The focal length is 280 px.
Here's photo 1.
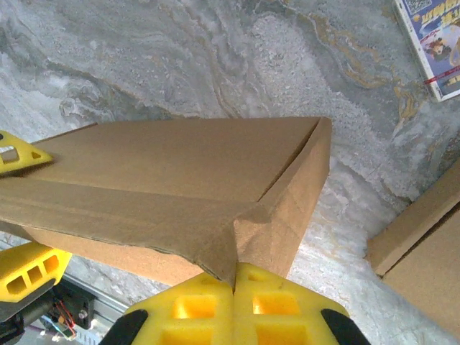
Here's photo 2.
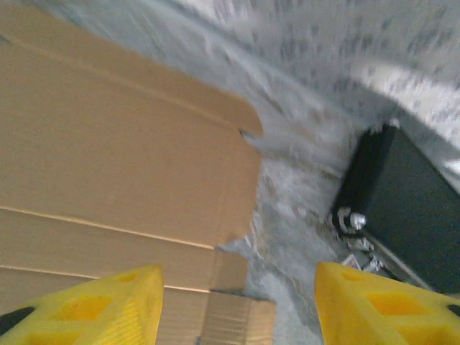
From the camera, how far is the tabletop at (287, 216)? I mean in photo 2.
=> 0.414m
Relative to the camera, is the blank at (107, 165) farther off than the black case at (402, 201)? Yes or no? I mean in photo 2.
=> no
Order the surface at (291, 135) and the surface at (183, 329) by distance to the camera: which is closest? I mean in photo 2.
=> the surface at (183, 329)
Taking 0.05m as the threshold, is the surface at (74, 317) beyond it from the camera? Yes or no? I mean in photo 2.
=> yes
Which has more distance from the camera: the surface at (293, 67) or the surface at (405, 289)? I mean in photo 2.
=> the surface at (293, 67)
